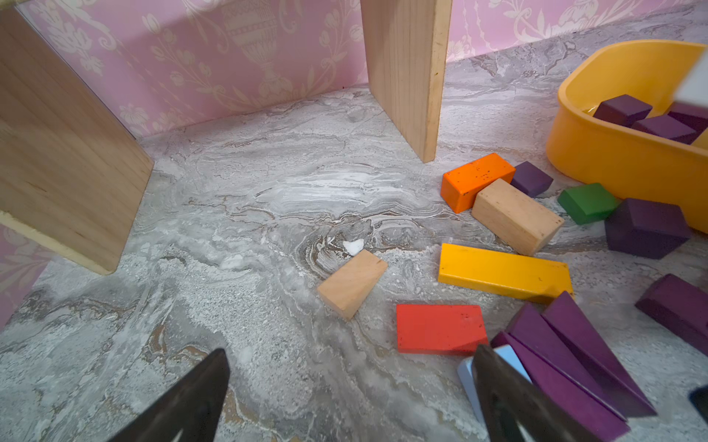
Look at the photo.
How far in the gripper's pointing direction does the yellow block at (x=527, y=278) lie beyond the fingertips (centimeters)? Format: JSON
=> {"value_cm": 8.4}
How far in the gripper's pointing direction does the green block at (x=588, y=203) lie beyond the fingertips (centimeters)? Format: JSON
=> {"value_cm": 13.3}
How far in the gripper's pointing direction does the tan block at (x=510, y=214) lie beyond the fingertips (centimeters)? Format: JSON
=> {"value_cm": 12.1}
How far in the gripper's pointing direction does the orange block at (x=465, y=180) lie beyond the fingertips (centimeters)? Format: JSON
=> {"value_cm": 16.1}
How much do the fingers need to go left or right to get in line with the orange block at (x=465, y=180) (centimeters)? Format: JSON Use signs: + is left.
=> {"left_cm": -10.8}
